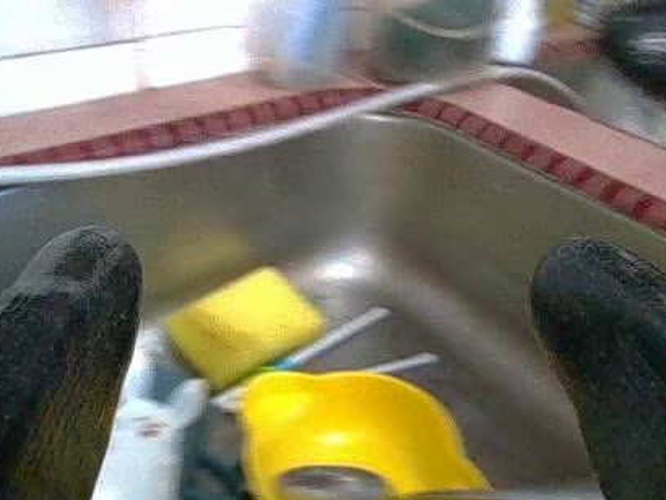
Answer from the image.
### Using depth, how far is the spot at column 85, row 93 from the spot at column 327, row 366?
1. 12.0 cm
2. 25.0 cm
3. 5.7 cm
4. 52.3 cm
2

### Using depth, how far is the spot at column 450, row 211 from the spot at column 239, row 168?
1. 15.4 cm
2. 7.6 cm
1

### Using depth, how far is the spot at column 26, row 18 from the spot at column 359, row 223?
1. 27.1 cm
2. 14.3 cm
1

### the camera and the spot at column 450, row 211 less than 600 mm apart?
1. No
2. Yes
2

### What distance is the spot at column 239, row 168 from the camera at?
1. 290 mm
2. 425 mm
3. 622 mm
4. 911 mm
2

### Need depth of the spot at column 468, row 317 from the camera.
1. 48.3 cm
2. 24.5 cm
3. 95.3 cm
1

